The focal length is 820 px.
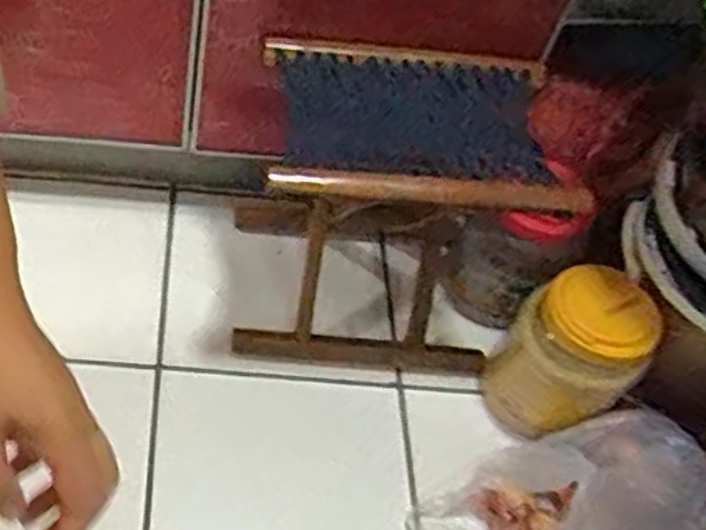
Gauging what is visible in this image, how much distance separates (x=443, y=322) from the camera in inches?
46.92

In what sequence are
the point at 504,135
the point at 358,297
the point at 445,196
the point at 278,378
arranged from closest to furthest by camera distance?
the point at 445,196
the point at 504,135
the point at 278,378
the point at 358,297

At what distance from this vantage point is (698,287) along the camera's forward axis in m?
1.028

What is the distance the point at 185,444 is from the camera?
101.8 cm

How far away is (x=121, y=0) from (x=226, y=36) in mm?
148

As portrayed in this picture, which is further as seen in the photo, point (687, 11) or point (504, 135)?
point (687, 11)

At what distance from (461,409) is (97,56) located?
2.060ft

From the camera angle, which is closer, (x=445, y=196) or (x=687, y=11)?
(x=445, y=196)

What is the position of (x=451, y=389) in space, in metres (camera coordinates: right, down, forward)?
(0.118, 0.159, 1.099)

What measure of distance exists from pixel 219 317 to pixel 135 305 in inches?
4.79

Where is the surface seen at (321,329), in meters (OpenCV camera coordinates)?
(-0.045, 0.084, 1.084)

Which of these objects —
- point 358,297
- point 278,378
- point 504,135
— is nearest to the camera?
point 504,135

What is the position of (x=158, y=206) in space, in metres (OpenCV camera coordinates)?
(-0.290, -0.088, 1.199)

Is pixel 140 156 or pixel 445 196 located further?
pixel 140 156

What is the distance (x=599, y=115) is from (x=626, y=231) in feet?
0.521

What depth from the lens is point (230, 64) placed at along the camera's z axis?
1.016 m

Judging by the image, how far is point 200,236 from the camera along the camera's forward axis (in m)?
1.172

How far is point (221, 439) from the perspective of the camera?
1.028 m

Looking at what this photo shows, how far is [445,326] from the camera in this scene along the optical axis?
3.907 ft

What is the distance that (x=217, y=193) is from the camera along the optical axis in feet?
3.997

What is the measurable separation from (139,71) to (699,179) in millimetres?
628

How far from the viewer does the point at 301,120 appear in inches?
37.95

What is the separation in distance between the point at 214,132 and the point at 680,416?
2.116ft
